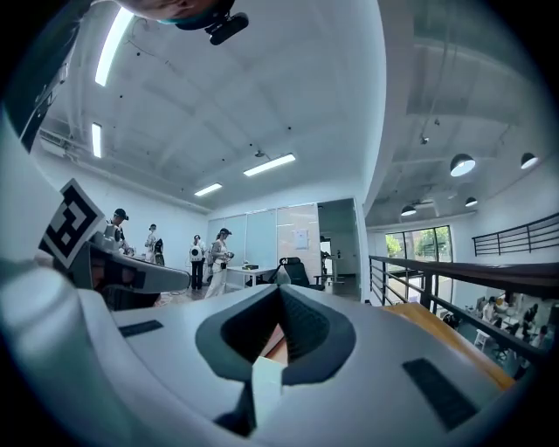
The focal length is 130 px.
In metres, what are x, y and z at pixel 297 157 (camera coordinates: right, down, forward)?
(0.434, -1.595, 3.179)

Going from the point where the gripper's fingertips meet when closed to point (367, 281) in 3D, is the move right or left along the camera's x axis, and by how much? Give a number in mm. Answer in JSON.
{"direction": "right", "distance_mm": 1774}

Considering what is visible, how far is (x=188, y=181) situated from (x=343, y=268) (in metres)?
7.030

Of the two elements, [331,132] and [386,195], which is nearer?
[331,132]

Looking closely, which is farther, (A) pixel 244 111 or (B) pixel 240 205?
(B) pixel 240 205

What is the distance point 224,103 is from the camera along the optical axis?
1878 mm

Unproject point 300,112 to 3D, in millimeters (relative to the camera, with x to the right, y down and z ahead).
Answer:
(373, -2054, 2089)

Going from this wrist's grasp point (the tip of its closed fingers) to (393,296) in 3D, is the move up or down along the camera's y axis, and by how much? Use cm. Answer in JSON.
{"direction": "down", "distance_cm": 175.3}

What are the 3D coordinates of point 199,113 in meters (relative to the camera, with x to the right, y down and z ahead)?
(-1.650, -2.158, 1.996)

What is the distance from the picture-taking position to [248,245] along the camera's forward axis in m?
3.678

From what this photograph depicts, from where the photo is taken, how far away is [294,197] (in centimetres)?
340.0

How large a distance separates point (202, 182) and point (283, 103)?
3.807 m

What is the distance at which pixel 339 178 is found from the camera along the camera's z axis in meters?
2.948

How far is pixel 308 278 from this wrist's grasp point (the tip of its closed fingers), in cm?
305.5

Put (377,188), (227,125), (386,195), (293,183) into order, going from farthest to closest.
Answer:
1. (386,195)
2. (293,183)
3. (227,125)
4. (377,188)

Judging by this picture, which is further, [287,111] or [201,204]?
[201,204]

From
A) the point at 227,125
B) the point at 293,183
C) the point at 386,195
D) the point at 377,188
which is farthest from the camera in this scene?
the point at 386,195

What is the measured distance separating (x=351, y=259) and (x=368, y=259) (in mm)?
2918

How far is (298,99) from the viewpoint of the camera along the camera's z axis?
6.108 ft

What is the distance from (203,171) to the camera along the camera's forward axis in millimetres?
3778

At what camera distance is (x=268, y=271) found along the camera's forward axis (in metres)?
2.733

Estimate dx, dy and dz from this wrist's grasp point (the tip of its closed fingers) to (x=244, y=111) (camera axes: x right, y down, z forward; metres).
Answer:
(-0.682, -2.157, 1.976)

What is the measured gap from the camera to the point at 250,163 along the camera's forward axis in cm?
345.9

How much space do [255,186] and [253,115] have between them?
218.1cm

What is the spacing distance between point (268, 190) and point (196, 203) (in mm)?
2992

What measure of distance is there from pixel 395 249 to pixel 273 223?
202.24 inches

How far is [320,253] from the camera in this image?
283.5cm
